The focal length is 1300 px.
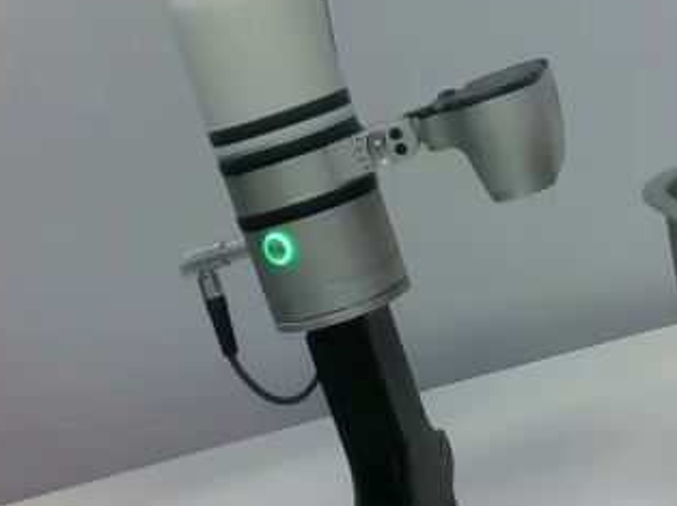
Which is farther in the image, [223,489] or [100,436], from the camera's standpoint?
[100,436]

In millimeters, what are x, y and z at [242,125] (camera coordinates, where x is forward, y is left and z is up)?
(474, 35, 46)

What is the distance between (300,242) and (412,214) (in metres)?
0.436

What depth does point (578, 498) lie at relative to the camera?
684 mm

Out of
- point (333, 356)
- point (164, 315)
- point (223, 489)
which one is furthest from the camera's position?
point (164, 315)

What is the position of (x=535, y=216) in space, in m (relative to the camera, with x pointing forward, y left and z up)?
(0.915, -0.139, 0.026)

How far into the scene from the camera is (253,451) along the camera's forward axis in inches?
32.38

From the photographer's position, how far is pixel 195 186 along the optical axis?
2.930ft

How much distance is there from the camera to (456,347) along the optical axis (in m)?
0.940

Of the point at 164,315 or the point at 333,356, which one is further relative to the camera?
the point at 164,315

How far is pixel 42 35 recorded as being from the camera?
33.77 inches

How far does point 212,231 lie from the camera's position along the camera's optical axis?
35.55 inches

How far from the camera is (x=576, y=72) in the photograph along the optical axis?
0.886 m

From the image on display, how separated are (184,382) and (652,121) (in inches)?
14.81

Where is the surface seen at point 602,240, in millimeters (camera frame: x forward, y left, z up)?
(923, -188, 9)

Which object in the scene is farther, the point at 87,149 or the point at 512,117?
the point at 87,149

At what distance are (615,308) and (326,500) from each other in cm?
30.3

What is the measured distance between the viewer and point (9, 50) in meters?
0.859

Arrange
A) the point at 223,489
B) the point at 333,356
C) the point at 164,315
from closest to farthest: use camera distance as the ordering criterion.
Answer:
the point at 333,356
the point at 223,489
the point at 164,315

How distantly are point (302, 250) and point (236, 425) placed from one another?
0.487 metres

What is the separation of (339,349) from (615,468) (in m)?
0.272

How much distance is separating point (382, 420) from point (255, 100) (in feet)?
0.428

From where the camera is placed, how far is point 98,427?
37.03 inches
